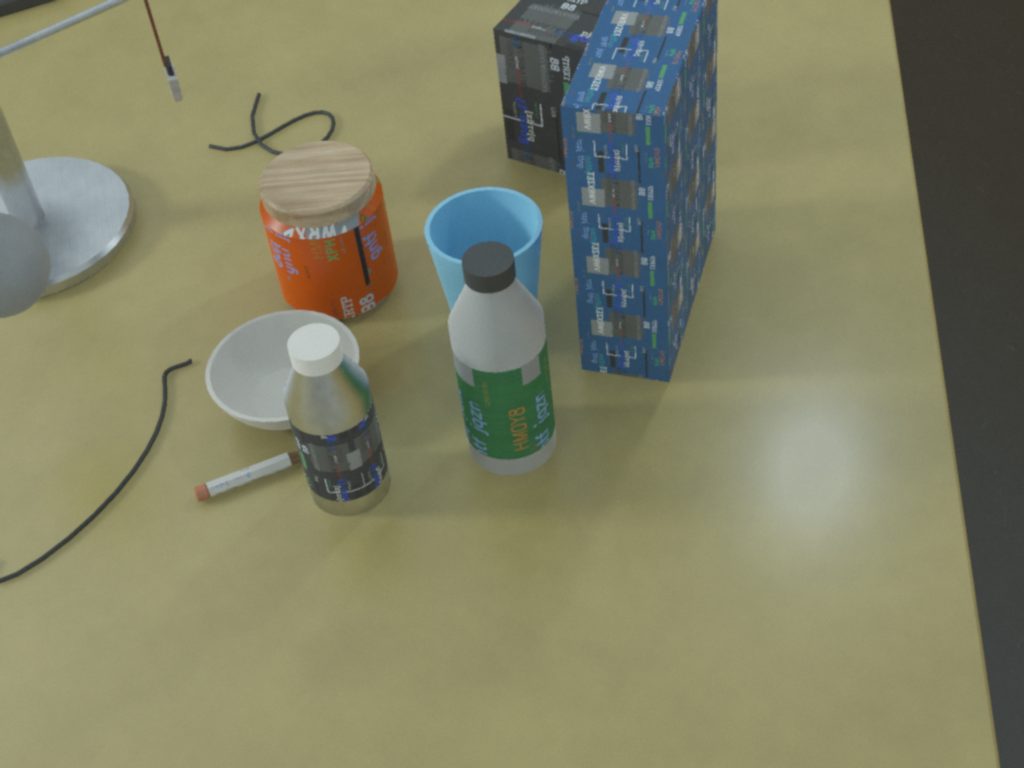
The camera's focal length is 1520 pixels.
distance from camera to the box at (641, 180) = 87.5 cm.
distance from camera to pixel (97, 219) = 114.2 cm.
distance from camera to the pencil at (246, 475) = 96.0 cm.
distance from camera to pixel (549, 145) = 113.6 cm.
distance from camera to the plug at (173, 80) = 109.7 cm.
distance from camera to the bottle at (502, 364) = 87.9 cm.
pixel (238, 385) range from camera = 101.2 cm.
